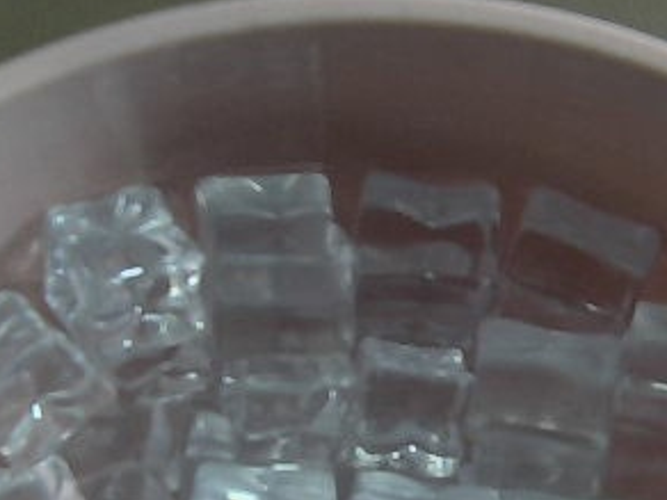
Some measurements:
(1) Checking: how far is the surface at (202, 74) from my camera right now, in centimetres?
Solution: 13.3
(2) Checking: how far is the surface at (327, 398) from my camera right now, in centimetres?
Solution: 16.6
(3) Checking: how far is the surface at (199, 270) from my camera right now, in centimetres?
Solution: 16.6
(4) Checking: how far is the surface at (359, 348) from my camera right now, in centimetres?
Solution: 16.7
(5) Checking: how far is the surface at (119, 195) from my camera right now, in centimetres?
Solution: 16.2
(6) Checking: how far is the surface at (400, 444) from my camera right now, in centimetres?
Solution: 16.5
